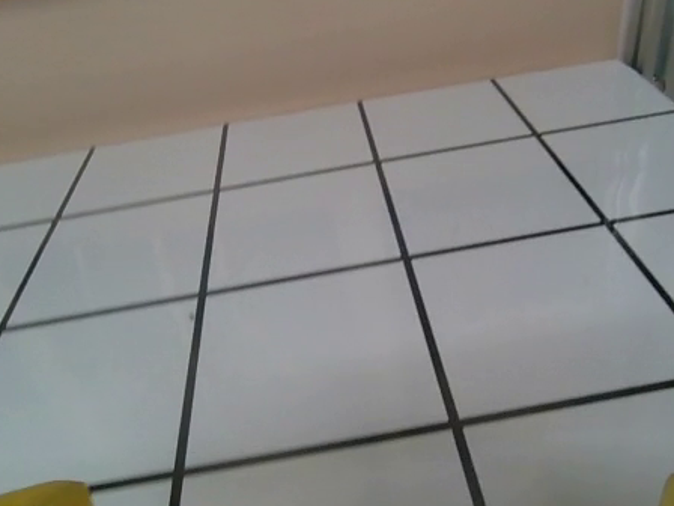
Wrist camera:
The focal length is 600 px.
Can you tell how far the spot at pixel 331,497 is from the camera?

Around 7.5 inches

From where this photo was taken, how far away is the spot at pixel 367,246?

Around 11.8 inches

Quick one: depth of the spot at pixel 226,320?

Around 10.7 inches

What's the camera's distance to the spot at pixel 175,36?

Around 17.5 inches

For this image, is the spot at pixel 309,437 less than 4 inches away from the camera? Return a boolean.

False

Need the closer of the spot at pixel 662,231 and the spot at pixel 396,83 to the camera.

The spot at pixel 662,231

